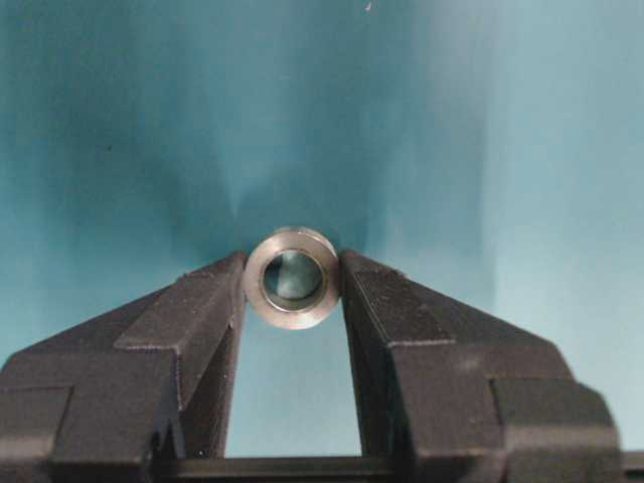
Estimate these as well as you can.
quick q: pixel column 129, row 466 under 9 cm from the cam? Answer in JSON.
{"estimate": true}

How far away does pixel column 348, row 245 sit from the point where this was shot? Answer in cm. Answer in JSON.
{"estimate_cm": 15}

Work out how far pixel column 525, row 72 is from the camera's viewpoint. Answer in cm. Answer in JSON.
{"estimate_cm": 14}

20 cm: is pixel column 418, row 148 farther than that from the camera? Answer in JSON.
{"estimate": false}

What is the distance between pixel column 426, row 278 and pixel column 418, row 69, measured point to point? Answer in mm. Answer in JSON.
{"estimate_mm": 46}

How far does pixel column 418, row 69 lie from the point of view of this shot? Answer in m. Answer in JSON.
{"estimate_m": 0.14}

